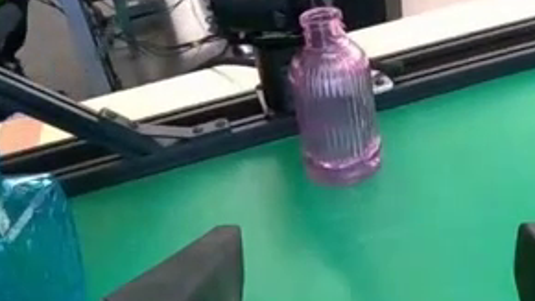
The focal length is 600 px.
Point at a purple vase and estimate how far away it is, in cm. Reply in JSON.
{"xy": [338, 100], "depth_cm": 42.5}
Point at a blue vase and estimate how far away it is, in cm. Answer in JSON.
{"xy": [10, 250], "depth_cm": 33.1}
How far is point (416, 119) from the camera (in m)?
0.526
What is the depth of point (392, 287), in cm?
37.0
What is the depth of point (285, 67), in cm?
51.4
